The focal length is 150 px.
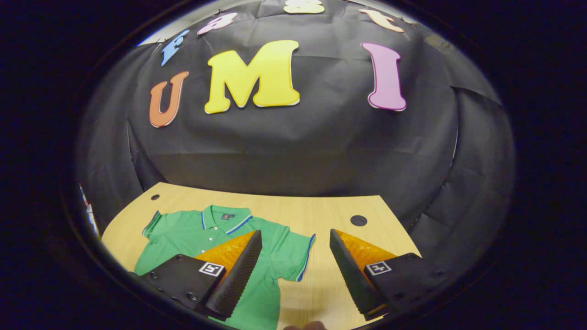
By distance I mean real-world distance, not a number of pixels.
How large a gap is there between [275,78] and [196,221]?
57.7cm

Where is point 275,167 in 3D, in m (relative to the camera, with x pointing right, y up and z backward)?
(-0.065, 0.005, -0.506)

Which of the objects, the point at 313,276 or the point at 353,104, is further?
the point at 353,104

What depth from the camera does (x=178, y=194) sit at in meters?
0.507

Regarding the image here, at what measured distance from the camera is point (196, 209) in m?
0.428

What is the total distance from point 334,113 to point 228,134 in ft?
1.192

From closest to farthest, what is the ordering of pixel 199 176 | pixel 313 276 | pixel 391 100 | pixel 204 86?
pixel 313 276 → pixel 391 100 → pixel 204 86 → pixel 199 176

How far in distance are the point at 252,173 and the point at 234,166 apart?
77 mm

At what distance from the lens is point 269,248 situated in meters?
0.307

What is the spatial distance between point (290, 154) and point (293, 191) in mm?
163

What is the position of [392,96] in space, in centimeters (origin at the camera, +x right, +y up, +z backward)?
(32.9, 27.6, -35.1)

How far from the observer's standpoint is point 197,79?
1.263ft

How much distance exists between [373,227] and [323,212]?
0.561ft

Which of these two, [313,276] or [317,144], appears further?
[317,144]

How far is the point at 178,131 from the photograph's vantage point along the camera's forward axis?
1.520 feet

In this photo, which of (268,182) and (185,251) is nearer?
(185,251)

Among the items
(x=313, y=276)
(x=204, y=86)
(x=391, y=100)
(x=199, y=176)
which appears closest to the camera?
(x=313, y=276)

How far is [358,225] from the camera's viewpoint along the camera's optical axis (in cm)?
37.3

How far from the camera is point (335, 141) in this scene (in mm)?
450

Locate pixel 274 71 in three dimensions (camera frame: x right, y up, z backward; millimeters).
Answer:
(-62, 355, -375)

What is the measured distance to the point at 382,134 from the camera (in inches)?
16.40

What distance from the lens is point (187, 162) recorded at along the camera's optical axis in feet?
1.696

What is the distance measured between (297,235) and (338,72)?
0.562 m
